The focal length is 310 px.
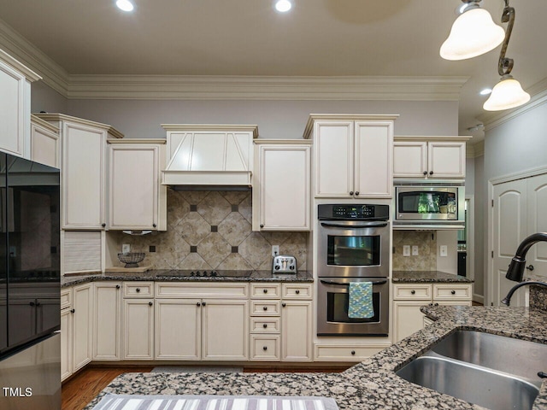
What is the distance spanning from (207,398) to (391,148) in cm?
277

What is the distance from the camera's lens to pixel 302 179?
3197 millimetres

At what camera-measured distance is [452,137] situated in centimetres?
321

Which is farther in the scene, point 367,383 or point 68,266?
point 68,266

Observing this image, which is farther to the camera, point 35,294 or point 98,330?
point 98,330

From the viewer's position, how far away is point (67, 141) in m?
2.92

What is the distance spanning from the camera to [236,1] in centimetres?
234

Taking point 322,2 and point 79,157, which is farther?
point 79,157

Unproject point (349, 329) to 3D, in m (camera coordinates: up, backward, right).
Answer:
(-1.16, -2.91, 0.71)

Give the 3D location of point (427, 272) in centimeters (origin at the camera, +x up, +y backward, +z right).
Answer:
(-74, -341, 169)

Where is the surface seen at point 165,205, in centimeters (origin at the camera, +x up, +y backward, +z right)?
(0, -326, -113)

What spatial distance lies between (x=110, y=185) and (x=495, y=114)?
512cm

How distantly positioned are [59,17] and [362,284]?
3442mm

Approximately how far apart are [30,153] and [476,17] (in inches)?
115

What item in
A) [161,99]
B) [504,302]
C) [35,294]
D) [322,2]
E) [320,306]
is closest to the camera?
[504,302]

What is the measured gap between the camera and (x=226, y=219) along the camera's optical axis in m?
3.56

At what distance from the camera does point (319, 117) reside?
2.99 meters

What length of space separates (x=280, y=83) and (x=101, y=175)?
2155 mm

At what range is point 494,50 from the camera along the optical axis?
2967 mm

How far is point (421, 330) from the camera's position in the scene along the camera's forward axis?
1.31m

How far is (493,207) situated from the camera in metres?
4.58

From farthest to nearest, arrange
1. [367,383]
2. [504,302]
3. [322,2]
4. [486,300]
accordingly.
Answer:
[486,300], [322,2], [504,302], [367,383]

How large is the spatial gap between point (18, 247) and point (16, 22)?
2.11 meters
